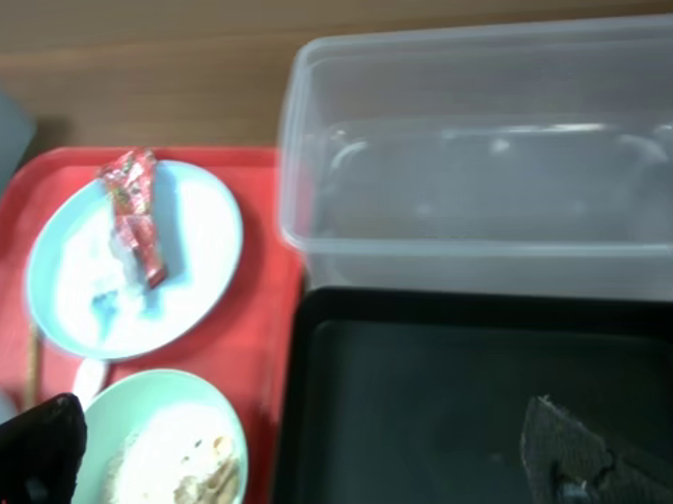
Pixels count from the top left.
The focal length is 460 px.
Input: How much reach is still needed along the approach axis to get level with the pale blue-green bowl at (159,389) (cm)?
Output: 16.2 cm
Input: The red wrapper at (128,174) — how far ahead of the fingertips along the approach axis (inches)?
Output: 12.8 in
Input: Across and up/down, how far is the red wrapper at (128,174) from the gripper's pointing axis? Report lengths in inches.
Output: left 6.2 in; down 1.4 in
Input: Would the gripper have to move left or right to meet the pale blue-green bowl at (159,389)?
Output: left
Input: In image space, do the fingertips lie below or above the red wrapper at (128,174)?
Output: below
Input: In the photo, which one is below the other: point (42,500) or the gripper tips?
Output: point (42,500)
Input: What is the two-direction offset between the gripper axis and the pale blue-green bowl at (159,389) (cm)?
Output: left 9.6 cm; down 13.7 cm
